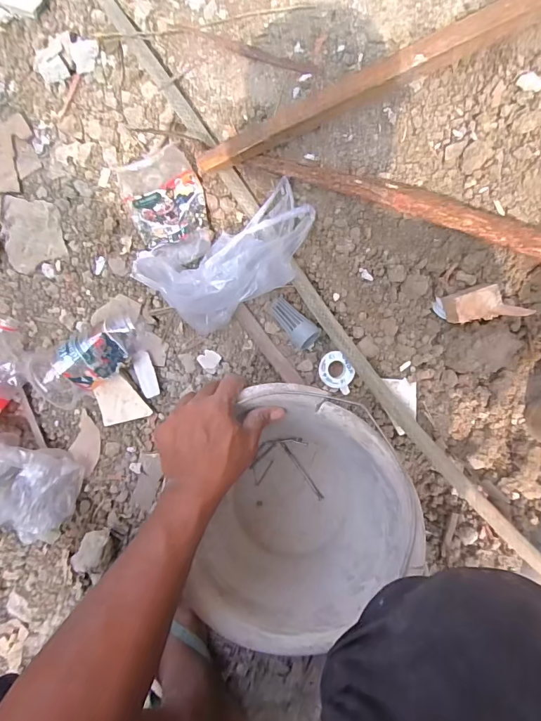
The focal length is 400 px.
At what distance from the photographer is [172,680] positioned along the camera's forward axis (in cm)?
54.7

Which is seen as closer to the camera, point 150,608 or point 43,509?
point 150,608

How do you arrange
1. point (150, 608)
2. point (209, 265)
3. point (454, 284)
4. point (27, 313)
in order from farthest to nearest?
point (27, 313)
point (454, 284)
point (209, 265)
point (150, 608)

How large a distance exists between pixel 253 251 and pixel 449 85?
0.986 feet

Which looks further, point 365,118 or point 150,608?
point 365,118

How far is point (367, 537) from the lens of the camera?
47.2 cm

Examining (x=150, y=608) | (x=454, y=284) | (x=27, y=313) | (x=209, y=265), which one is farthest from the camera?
(x=27, y=313)

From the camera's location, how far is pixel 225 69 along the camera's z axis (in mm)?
529

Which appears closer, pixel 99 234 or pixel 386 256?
pixel 386 256

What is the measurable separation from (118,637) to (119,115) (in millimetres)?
616

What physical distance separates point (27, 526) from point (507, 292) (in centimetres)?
76.2

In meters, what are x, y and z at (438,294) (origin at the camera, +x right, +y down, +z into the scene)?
(0.231, -0.090, 0.553)

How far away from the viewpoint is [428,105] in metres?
0.48

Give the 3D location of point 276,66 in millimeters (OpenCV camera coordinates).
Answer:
(8, -376, 514)

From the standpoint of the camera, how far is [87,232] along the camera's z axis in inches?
23.19

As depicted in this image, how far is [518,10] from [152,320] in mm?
543

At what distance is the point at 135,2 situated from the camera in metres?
0.53

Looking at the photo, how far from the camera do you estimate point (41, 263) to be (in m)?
0.60

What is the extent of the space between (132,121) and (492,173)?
479 mm

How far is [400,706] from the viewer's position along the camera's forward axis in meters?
0.16

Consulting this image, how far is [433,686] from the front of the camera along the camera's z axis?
0.507ft

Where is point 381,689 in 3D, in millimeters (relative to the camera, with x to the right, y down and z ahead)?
(48, 142, 174)

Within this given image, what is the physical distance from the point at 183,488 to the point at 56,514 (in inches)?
13.94
